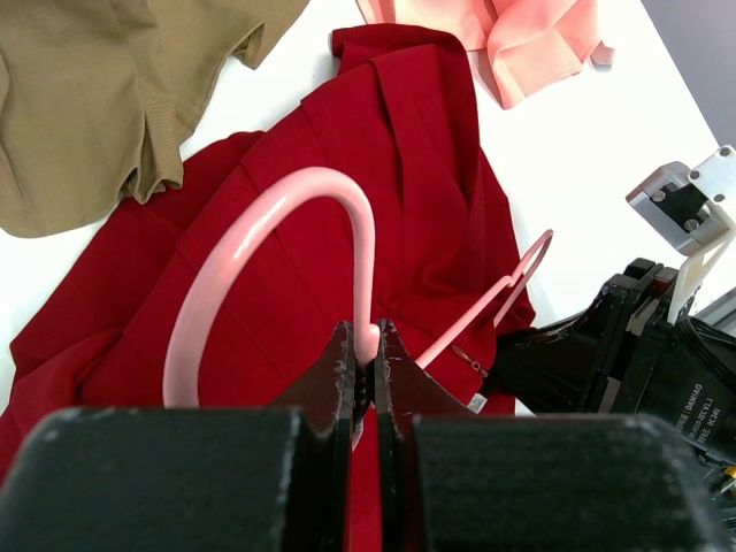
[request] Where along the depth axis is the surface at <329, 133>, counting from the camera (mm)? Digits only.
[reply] 295
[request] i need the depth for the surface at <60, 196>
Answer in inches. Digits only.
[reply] 10.4
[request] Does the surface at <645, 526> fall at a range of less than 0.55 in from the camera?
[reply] nope
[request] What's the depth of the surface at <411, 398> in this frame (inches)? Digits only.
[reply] 3.3
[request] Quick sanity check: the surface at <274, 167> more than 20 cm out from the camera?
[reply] yep
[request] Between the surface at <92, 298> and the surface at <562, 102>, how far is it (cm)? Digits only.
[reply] 43.6
